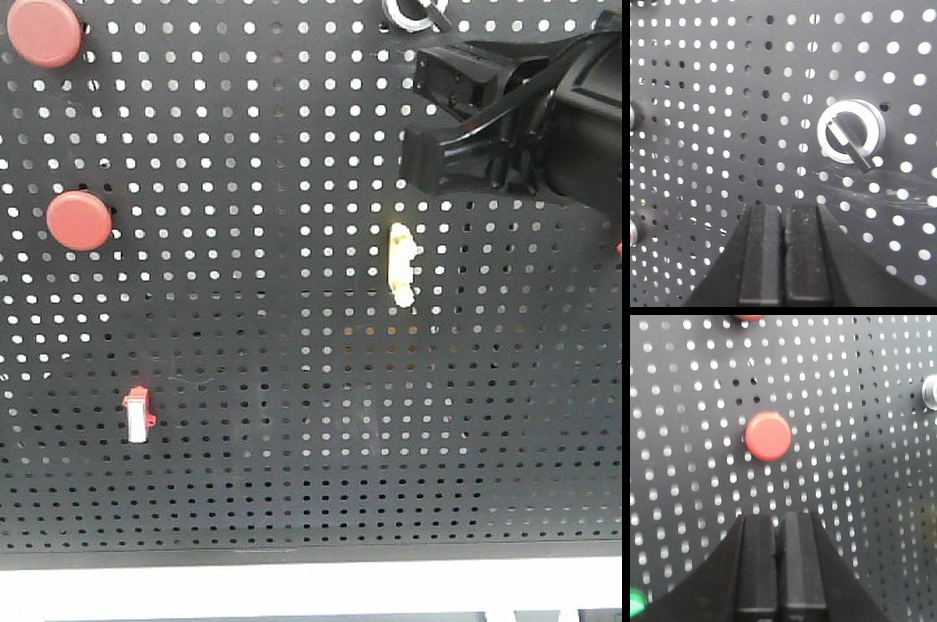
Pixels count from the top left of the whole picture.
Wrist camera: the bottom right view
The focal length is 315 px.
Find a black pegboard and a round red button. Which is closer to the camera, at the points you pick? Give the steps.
Black pegboard: at (867, 481), depth ≈ 32.3 cm
Round red button: at (768, 436), depth ≈ 25.6 cm
Comparison: 25.6 < 32.3
Closer to the camera: round red button
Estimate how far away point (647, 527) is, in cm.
24.3
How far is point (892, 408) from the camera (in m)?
0.329
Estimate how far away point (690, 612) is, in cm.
6.1
